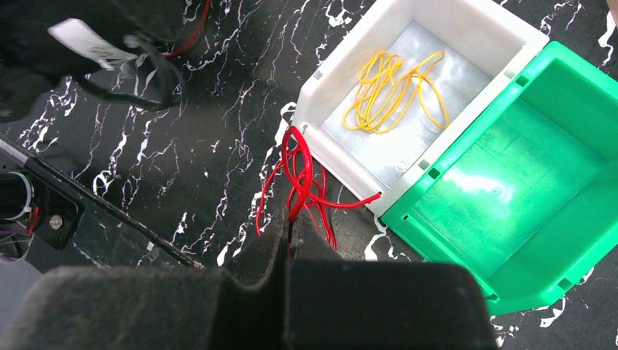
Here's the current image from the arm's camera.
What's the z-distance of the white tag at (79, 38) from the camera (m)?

0.199 m

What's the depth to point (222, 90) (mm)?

373 mm

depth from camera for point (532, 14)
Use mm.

294 mm

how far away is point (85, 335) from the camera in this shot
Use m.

0.029 m

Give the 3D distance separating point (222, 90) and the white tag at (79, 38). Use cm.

18.0 cm

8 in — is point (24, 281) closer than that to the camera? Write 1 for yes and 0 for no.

0

